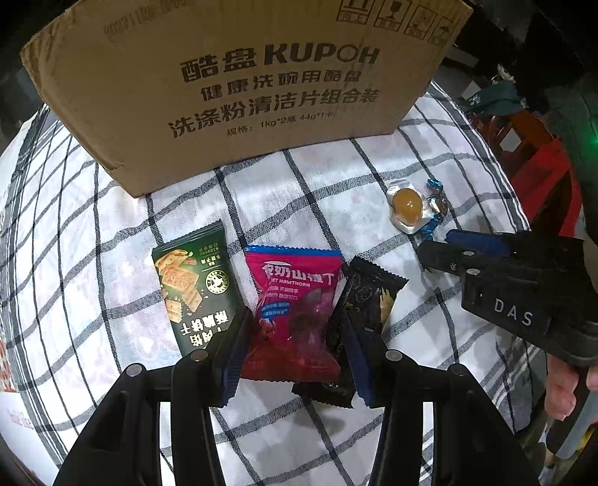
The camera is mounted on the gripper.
Q: Distance of point 282,108 from the lens (millimeters)? Number only.
A: 117
Q: Figure out whether point 288,288 or point 450,177 is nearer the camera.
A: point 288,288
Q: Work out how far point 151,266 is from the camera's viewpoint. (Unit: millimeters) Number only.
A: 134
Q: Compare the depth of point 279,424 and point 416,105; which is closer to the camera?
A: point 279,424
Q: the depth at point 381,104 (millimeters)? Number only.
A: 134
Q: Give the 3D distance separating point 416,105 and point 450,177. (Unit: millimeters) Number only.
A: 105
